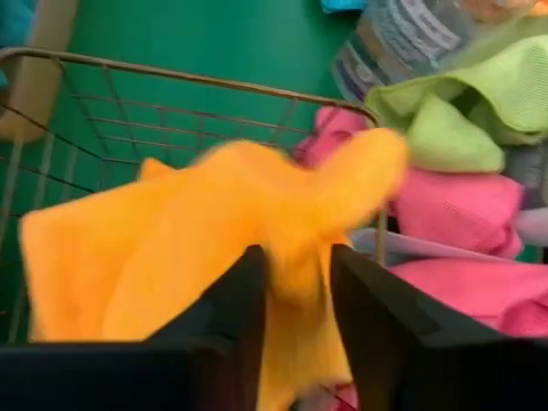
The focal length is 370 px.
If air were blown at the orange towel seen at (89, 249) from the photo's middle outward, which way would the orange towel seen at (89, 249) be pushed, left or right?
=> Left.
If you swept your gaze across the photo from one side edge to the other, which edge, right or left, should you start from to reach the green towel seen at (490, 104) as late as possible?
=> Left.
